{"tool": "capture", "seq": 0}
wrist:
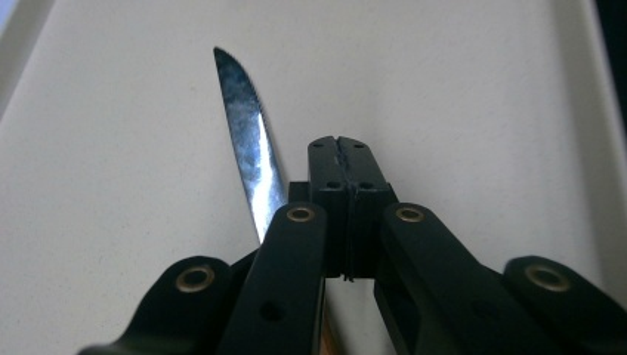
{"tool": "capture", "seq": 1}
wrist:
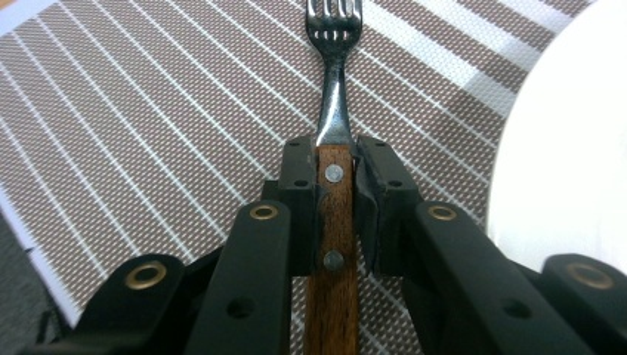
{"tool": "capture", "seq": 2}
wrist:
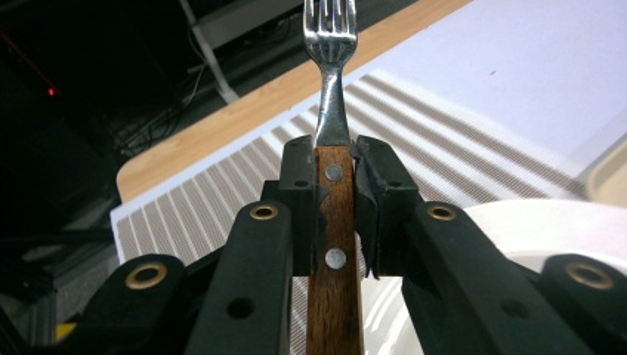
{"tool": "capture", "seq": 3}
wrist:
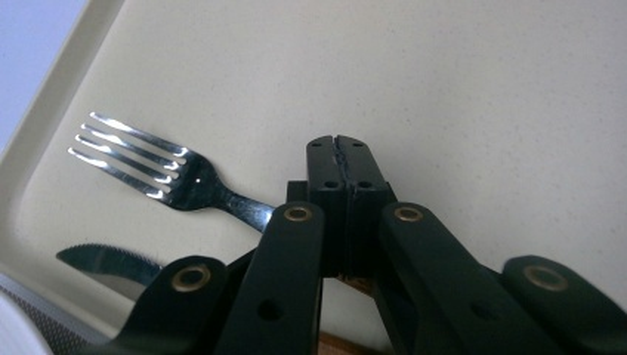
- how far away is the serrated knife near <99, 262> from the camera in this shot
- Around 129 mm.
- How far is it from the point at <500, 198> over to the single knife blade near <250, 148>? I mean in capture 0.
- Around 90 mm.
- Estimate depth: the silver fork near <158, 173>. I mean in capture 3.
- Around 135 mm.
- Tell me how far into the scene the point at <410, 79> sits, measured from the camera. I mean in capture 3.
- Around 113 mm.
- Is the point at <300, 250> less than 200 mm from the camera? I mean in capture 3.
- Yes.
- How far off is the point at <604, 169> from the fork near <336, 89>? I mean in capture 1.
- Around 82 mm.
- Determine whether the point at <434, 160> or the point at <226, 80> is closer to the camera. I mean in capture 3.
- The point at <434, 160>.
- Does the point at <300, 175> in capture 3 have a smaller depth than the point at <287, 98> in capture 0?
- Yes.
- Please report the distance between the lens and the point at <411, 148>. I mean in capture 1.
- Around 115 mm.
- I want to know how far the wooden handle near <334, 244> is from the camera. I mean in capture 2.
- Around 92 mm.
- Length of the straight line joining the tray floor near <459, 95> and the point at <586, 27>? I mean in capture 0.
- Around 44 mm.
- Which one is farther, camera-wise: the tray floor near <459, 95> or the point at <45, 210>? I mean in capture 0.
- The point at <45, 210>.
